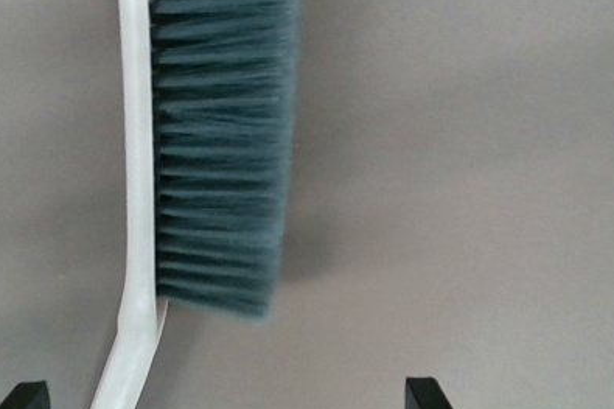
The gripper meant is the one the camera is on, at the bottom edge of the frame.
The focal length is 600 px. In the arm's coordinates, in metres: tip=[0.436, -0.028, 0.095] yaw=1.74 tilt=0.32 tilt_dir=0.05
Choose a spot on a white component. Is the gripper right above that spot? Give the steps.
White component: at (142, 311)
Going straight down, the gripper lands at: (244, 254)
Error right in the image ≈ -0.042 m
Error up in the image ≈ -0.030 m
Image right, in the arm's axes = (cos(yaw), sin(yaw)) = (cos(1.74), sin(1.74)) = (-0.168, 0.986)
Image up, in the arm's axes = (-sin(yaw), cos(yaw)) = (-0.986, -0.168)
Move = error right × image right + error up × image up = -0.042 × (-0.168, 0.986) + (-0.030) × (-0.986, -0.168) = (0.037, -0.036) m
Goal = tip + move = (0.436, -0.028) + (0.037, -0.036) = (0.473, -0.064) m
Length of the move = √(0.037² + (-0.036)²) = 0.052 m
Lined up (within 0.02 m)? 0.052 ≥ 0.02, so no
